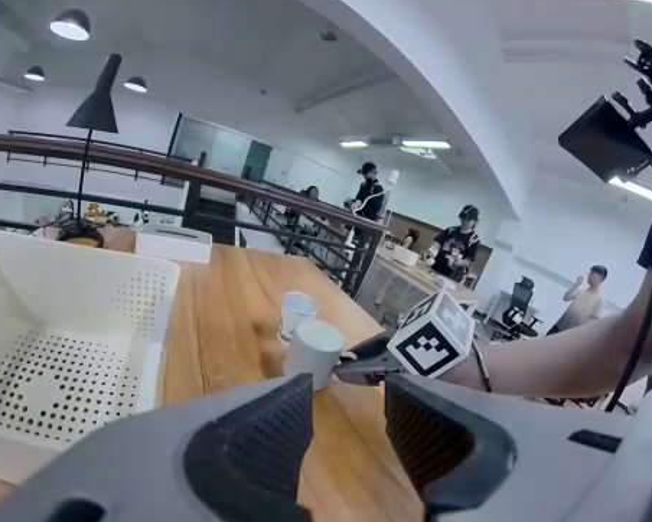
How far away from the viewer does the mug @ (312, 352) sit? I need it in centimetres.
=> 29.4 centimetres
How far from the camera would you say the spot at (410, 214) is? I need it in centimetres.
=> 527.1 centimetres
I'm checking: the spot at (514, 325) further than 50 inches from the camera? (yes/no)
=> Yes
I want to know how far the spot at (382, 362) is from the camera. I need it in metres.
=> 0.256 metres
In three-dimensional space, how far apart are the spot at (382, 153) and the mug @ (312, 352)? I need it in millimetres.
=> 6426 millimetres
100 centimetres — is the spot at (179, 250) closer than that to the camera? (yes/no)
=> Yes
